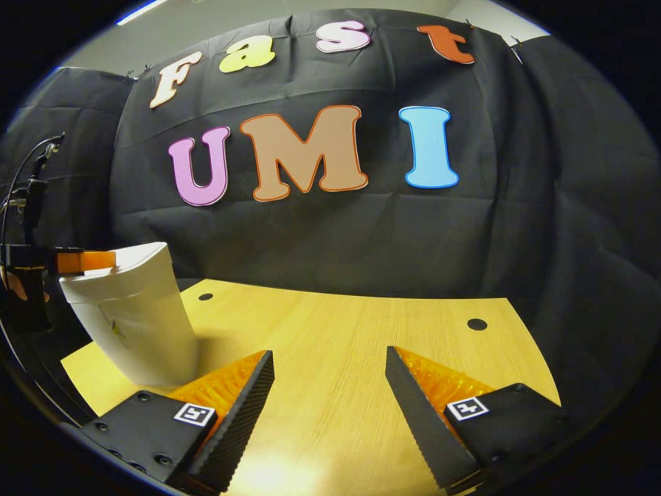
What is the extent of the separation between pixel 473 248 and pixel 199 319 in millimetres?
864

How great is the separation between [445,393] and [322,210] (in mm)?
686

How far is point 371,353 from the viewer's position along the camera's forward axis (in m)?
0.438

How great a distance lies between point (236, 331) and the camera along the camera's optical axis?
0.533 meters

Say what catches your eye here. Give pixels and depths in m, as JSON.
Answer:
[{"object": "garbage bin", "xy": [131, 315], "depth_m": 0.255}, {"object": "wooden desktop", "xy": [341, 333], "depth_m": 0.516}]

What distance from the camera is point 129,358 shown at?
261mm

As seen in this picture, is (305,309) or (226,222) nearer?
(305,309)

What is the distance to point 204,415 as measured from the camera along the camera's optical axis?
0.193ft

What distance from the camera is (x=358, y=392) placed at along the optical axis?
0.333m

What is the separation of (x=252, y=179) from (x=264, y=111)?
27.3 cm

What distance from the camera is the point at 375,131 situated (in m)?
0.637

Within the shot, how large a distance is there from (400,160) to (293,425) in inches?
29.57

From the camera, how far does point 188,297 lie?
74.0 cm

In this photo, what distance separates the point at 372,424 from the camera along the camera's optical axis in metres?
0.258

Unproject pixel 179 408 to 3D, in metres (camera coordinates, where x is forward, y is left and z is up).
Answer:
(0.058, 0.057, -0.068)

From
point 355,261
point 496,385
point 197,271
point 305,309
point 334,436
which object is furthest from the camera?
point 197,271

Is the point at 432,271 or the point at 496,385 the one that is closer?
the point at 496,385

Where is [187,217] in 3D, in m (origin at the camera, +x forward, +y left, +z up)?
(0.812, 0.546, 0.146)
